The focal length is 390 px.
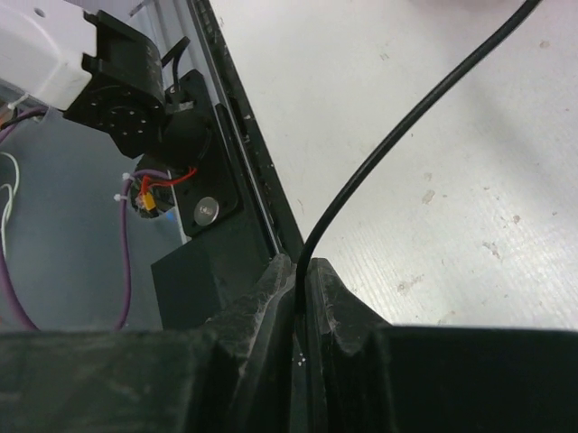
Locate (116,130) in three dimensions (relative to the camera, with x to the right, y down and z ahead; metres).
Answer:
(-0.144, -0.072, 0.334)

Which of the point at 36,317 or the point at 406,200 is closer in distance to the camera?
the point at 406,200

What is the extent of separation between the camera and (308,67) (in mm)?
394

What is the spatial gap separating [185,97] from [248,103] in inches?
3.18

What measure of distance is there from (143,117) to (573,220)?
329mm

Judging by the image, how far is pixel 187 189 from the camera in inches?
16.31

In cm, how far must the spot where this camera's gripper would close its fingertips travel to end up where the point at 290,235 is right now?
20.1

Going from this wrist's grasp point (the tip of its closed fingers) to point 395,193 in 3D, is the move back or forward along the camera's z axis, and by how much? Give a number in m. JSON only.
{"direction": "forward", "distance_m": 0.163}

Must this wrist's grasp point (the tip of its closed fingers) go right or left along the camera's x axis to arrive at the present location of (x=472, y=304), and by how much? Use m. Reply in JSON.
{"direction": "right", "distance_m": 0.122}

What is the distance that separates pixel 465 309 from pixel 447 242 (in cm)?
4.9

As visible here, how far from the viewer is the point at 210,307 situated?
365 mm

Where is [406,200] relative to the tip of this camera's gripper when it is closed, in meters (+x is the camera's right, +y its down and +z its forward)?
(0.089, -0.030, 0.156)

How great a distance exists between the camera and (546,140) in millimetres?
266

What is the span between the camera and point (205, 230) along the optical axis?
1.291ft

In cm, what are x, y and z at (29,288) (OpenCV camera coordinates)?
(-33.7, 9.3, 52.1)

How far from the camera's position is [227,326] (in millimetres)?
80

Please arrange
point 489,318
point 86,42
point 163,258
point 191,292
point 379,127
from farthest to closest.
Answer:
point 163,258, point 191,292, point 379,127, point 86,42, point 489,318

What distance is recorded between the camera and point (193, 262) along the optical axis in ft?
1.280

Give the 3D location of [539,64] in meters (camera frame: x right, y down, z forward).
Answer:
(0.188, -0.115, 0.283)

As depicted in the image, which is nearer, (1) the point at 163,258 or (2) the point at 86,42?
(2) the point at 86,42

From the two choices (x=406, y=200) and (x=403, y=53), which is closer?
(x=406, y=200)

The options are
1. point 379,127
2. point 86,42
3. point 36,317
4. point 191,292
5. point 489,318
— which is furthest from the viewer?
point 36,317

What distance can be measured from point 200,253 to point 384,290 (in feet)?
0.607

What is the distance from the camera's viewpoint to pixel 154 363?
1.29 inches

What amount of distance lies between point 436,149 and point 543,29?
0.121 m

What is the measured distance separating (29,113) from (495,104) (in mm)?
648

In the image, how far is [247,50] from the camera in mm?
446
